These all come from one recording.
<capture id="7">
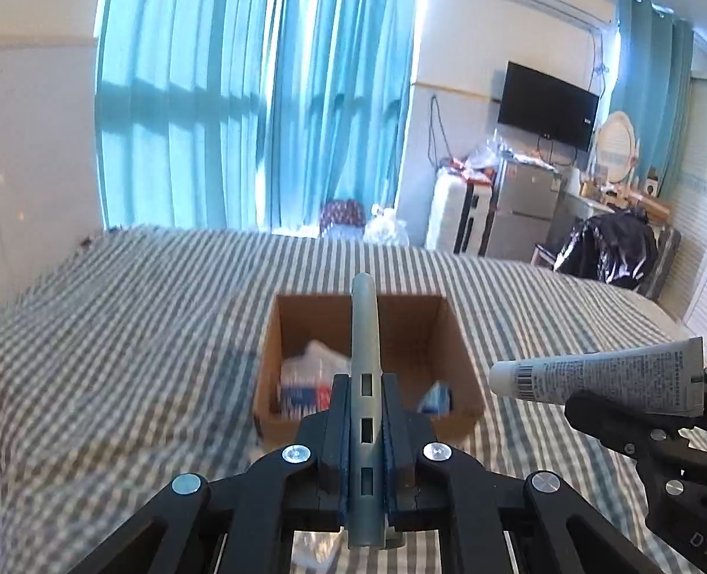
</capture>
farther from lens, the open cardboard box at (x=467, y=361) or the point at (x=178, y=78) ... the point at (x=178, y=78)
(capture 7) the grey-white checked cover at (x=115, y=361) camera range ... 419 mm
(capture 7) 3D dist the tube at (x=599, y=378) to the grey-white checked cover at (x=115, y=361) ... 540 mm
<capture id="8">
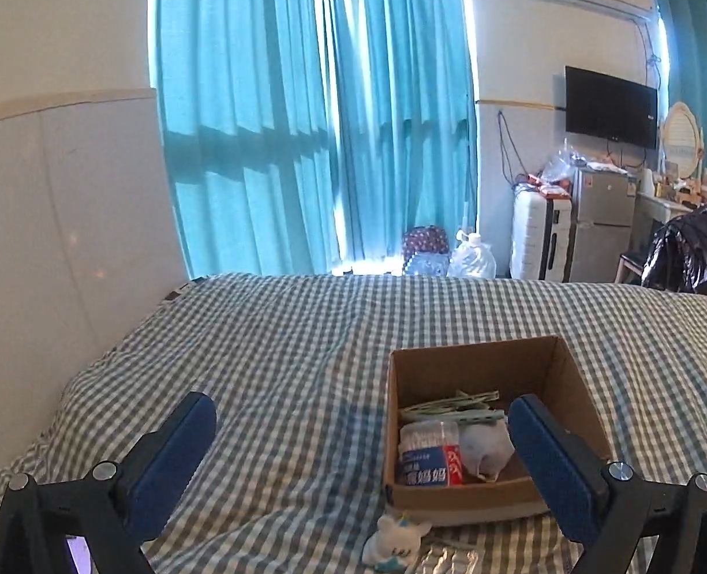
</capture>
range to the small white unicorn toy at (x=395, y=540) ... 263 mm
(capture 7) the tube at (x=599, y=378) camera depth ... 120 mm
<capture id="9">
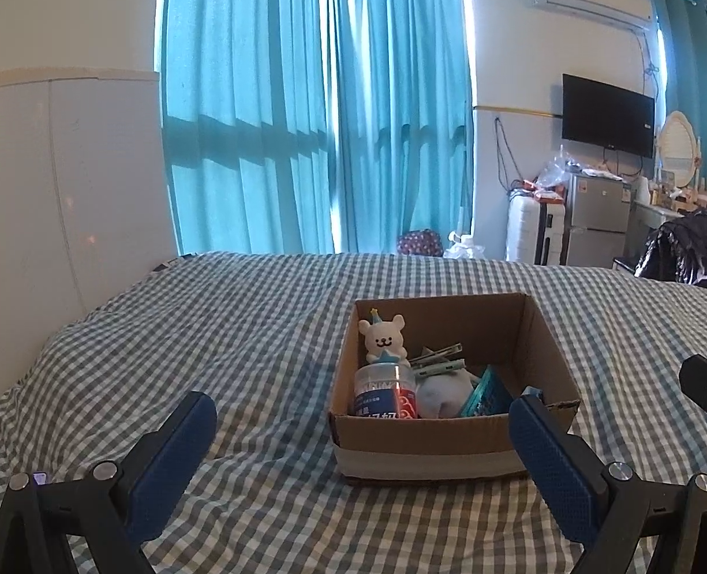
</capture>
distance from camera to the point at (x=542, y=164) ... 1943 mm
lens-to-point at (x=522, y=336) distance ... 405 mm
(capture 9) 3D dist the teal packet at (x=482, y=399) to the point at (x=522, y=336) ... 114 mm
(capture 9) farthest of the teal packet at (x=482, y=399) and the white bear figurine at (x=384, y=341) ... the white bear figurine
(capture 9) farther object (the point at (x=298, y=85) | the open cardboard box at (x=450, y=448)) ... the point at (x=298, y=85)
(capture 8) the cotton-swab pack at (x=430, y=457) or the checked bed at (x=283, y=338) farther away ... the checked bed
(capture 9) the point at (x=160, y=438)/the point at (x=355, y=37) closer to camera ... the point at (x=160, y=438)
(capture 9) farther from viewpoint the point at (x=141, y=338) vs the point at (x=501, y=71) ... the point at (x=501, y=71)
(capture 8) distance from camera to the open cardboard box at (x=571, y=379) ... 345 mm
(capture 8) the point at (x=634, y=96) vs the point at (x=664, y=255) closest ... the point at (x=664, y=255)
